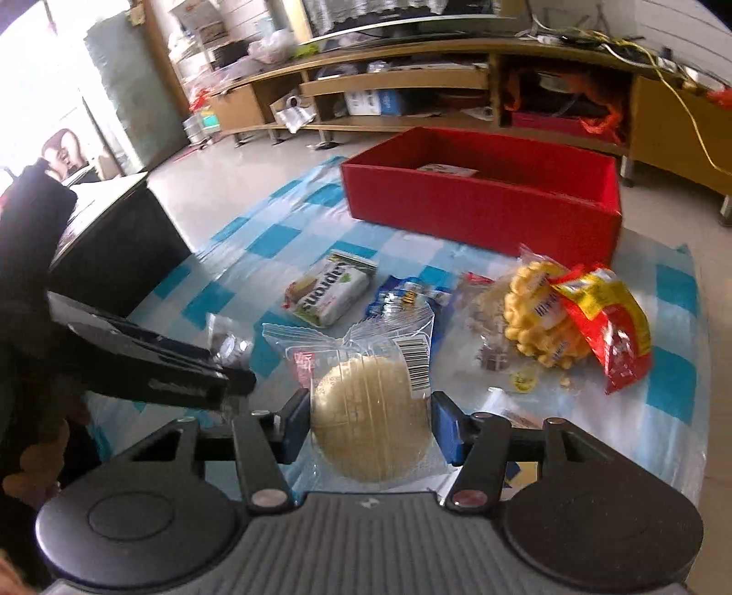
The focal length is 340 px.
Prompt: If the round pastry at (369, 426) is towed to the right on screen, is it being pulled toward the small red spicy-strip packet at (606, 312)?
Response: yes

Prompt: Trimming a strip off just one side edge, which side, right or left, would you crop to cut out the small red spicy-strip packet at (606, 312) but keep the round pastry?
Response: right

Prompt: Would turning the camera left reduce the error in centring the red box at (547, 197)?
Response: no

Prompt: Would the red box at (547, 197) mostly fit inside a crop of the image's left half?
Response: no

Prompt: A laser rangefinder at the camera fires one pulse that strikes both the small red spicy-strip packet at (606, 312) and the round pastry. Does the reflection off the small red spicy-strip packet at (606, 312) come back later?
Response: yes

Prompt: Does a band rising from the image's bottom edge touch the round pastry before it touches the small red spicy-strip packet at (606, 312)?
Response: yes

